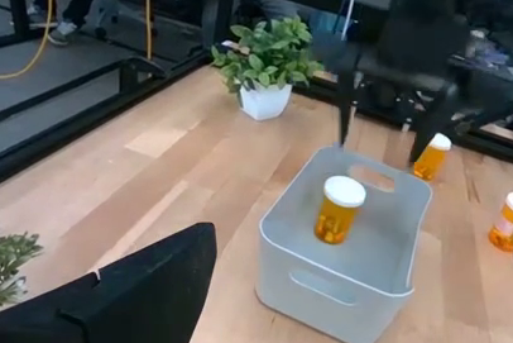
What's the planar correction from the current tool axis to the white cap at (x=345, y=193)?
right by 1.9 cm / down by 11.6 cm
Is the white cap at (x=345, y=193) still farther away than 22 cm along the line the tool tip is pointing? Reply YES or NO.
YES
